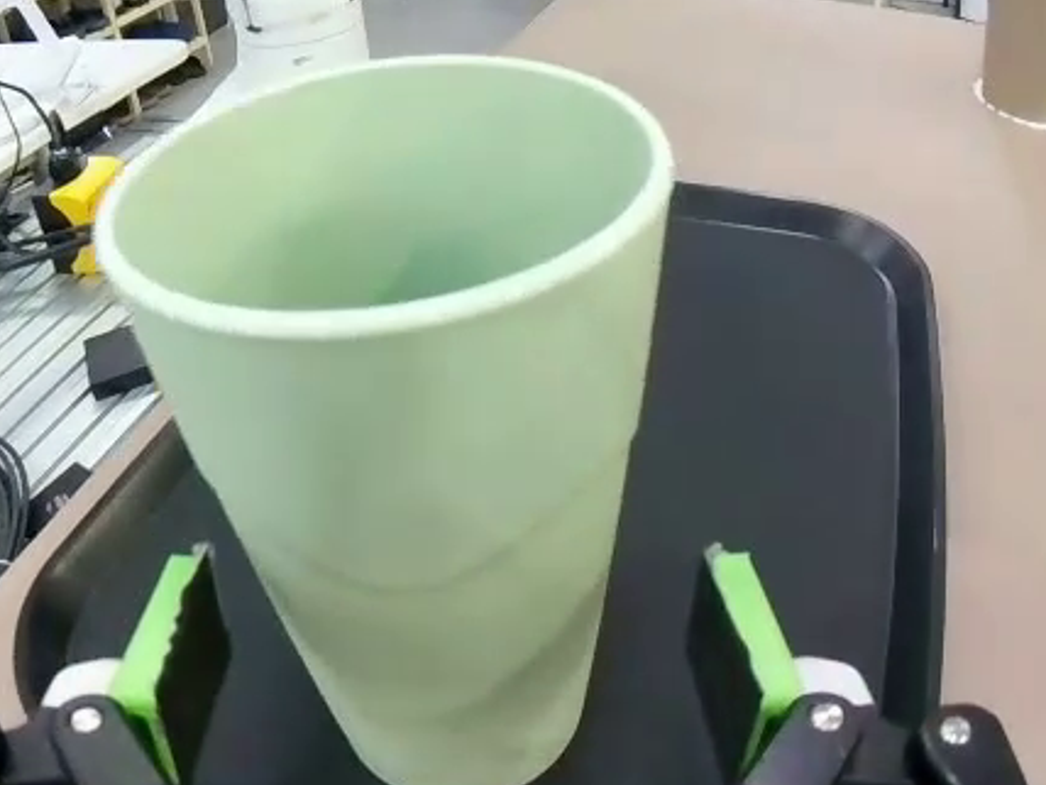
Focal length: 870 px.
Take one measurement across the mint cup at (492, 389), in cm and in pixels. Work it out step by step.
Actual size ~ 7.1 cm
Edges: (229, 515), (652, 313)
Size in pixels = sqrt((652 - 229)**2 + (515 - 313)**2) = 469 px
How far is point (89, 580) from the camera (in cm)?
27.0
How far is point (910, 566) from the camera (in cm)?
22.4
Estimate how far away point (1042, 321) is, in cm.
31.3
